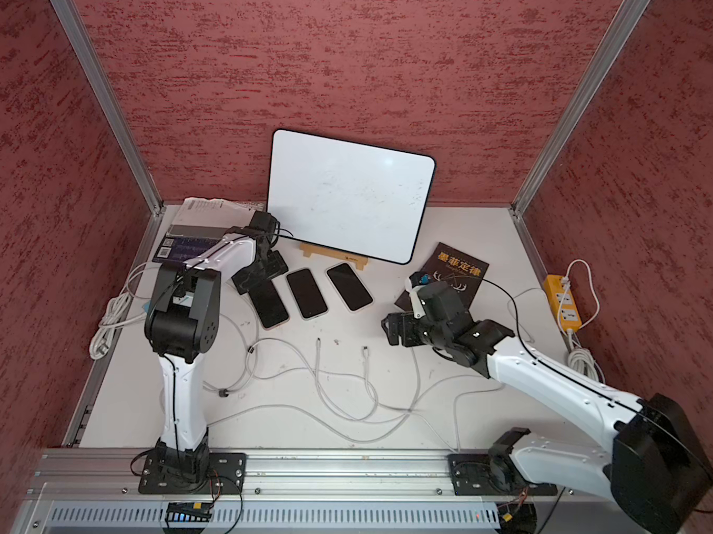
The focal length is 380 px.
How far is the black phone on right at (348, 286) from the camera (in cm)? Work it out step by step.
Edges: (333, 264), (364, 307)
Real span ~ 15.0 cm
Span in the image = sqrt((364 - 333)**2 + (307 - 264)**2) = 53 px
Depth = focal length * real span / span in the image = 380 * 15.0 / 53 = 107.5 cm
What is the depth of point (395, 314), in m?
0.774
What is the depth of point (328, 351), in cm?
91.9
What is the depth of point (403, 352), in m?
0.919
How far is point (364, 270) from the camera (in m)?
1.067
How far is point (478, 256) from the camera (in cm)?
109.5
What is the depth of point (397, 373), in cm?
88.8
